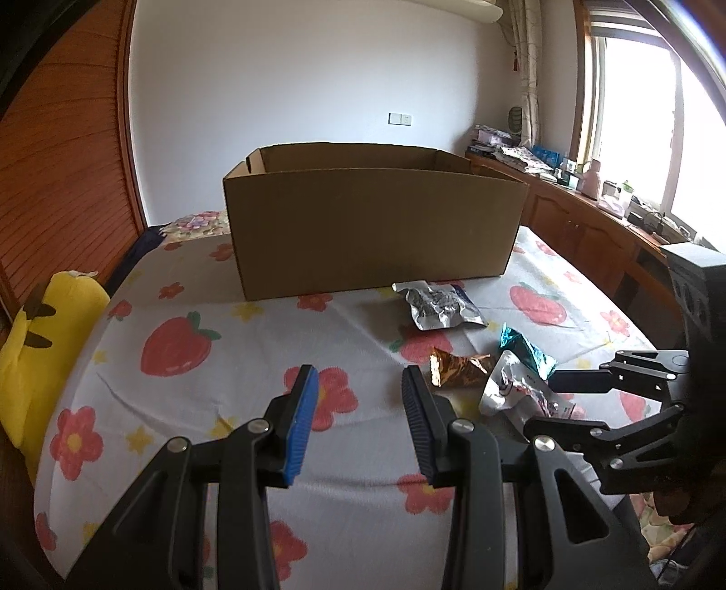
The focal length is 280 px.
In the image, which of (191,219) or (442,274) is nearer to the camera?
(442,274)

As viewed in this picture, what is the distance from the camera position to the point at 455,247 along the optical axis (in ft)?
0.898

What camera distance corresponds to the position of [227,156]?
1.560 meters

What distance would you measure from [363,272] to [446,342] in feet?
0.335

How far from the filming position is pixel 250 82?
1280 millimetres

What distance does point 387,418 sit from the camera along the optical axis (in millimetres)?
168

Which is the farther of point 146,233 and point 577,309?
point 146,233

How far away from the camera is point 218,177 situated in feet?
5.355

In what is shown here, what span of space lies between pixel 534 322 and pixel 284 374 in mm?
245

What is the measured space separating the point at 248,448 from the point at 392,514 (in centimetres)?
10.3

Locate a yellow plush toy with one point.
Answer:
[41, 336]

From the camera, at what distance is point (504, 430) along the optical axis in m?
0.157

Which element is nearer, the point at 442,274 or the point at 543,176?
the point at 442,274

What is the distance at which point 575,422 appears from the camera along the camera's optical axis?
4.27 inches

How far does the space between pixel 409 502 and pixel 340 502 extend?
0.038 m

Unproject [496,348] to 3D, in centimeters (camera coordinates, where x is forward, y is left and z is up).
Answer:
(22.1, -11.8, -4.1)

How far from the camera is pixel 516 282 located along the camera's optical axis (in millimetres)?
310

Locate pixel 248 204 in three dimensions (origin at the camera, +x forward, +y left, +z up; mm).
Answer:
(199, 89, 76)
